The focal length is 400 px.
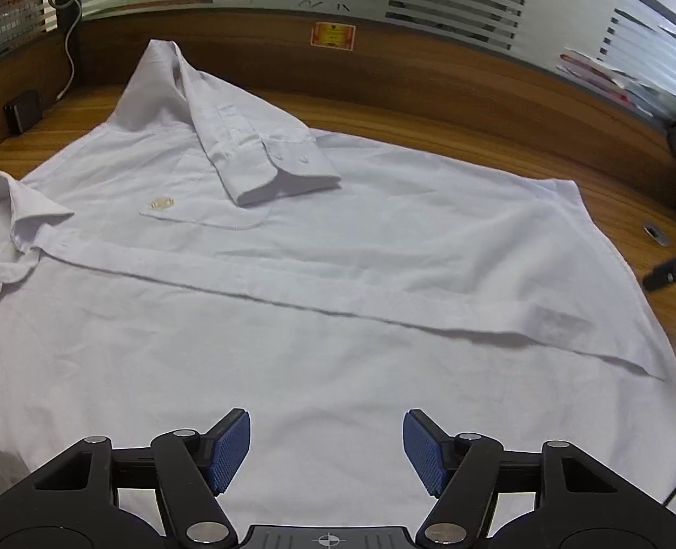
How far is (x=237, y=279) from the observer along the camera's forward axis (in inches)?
10.84

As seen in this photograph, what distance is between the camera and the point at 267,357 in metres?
0.24

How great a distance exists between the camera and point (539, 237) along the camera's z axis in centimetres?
37.2

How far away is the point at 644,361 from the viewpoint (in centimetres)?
27.7

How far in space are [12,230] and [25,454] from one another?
195 millimetres

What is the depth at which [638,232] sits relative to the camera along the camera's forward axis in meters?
0.44

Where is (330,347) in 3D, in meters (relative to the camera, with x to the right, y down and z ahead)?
(-0.005, 0.045, 0.250)

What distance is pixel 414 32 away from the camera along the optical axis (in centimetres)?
45.7

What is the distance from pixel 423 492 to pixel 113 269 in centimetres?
25.1

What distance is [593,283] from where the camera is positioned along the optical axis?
0.34 metres

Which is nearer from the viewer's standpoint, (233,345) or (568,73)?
(233,345)

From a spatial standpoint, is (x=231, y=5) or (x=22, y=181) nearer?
(x=22, y=181)

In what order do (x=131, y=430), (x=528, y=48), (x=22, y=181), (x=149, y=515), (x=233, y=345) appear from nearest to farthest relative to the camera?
(x=149, y=515) → (x=131, y=430) → (x=233, y=345) → (x=22, y=181) → (x=528, y=48)

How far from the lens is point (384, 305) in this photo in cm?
28.4

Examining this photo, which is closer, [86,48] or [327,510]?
[327,510]

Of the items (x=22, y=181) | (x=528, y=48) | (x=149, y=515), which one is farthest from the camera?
(x=528, y=48)

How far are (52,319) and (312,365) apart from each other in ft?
0.60

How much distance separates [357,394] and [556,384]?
145 millimetres

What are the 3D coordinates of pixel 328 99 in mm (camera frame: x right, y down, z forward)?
(-12, -242, 525)

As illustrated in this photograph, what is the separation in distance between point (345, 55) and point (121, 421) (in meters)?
0.49

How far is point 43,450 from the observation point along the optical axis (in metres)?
0.17

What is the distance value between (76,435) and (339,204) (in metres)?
0.28

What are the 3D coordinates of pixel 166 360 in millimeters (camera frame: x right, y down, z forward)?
(-102, 50, 224)
